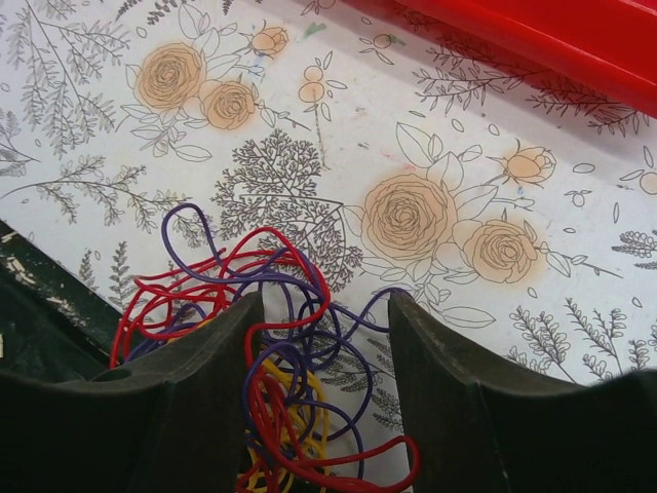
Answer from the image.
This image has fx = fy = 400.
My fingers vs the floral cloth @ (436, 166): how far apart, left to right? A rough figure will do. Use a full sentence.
The arm's lateral step to align the jaws with the floral cloth is 2 inches to the right.

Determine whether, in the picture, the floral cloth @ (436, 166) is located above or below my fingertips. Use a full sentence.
The floral cloth @ (436, 166) appears above the fingertips in the picture.

